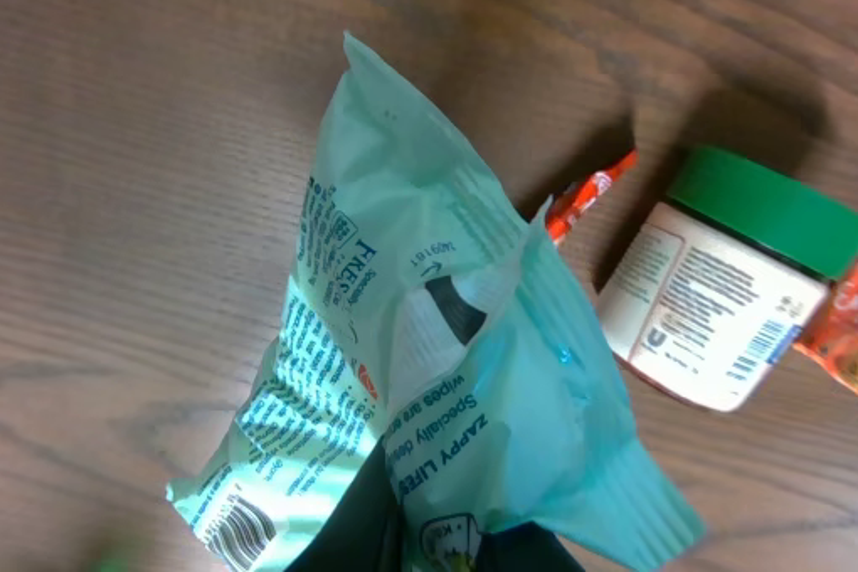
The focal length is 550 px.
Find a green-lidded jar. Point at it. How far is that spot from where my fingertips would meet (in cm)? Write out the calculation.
Where the fingertips would meet: at (422, 463), depth ≈ 9.5 cm
Green-lidded jar: at (747, 241), depth ≈ 18.2 cm
Ahead = object depth − fingertip depth = 18.2 − 9.5 = 8.7 cm
Right of the fingertips ≈ 10.8 cm
Down from the fingertips ≈ -4.3 cm
Straight-line distance = √(ahead² + right² + down²) = √(8.7² + 10.8² + (-4.3)²) = 14.5 cm
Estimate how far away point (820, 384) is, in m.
0.269
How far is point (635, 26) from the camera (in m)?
0.209
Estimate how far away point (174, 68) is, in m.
0.213
